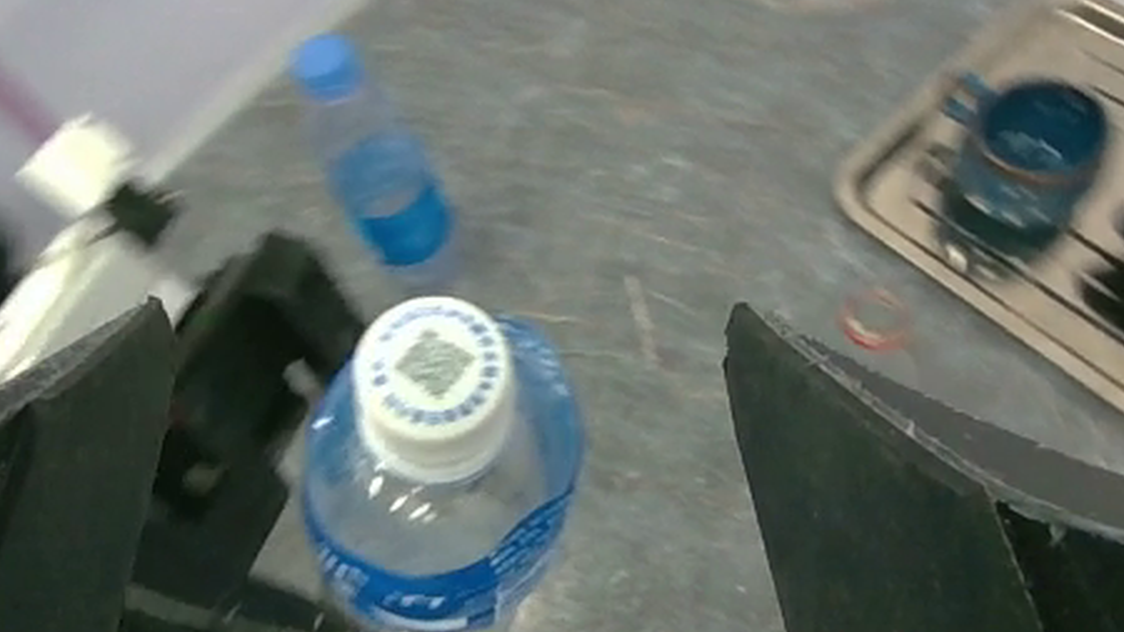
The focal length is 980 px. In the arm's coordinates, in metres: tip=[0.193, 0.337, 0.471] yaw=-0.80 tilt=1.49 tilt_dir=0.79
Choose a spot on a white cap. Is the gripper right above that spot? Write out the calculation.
White cap: at (433, 370)
Spot straight below the gripper: (498, 432)
Gap right in the picture ≈ -0.011 m
Gap up in the picture ≈ 0.011 m
Picture right, in the arm's axes = (cos(yaw), sin(yaw)) = (cos(-0.80), sin(-0.80)) = (0.697, -0.717)
Picture up, in the arm's axes = (-sin(yaw), cos(yaw)) = (0.717, 0.697)
Move = gap right × picture right + gap up × picture up = -0.011 × (0.697, -0.717) + 0.011 × (0.717, 0.697) = (0.000, 0.016) m
Target = tip + move = (0.193, 0.337) + (0.000, 0.016) = (0.193, 0.353) m
Length of the move = √(0.000² + 0.016²) = 0.016 m
Lined up (within 0.02 m)? 0.016 < 0.02, so yes
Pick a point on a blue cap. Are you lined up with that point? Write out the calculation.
Blue cap: at (328, 71)
Spot straight below the gripper: (498, 432)
Gap right in the picture ≈ -0.117 m
Gap up in the picture ≈ 0.279 m
Picture right, in the arm's axes = (cos(yaw), sin(yaw)) = (cos(-0.80), sin(-0.80)) = (0.697, -0.717)
Picture up, in the arm's axes = (-sin(yaw), cos(yaw)) = (0.717, 0.697)
Move = gap right × picture right + gap up × picture up = -0.117 × (0.697, -0.717) + 0.279 × (0.717, 0.697) = (0.118, 0.278) m
Target = tip + move = (0.193, 0.337) + (0.118, 0.278) = (0.311, 0.615) m
Length of the move = √(0.118² + 0.278²) = 0.302 m
Lined up (within 0.02 m)? 0.302 ≥ 0.02, so no
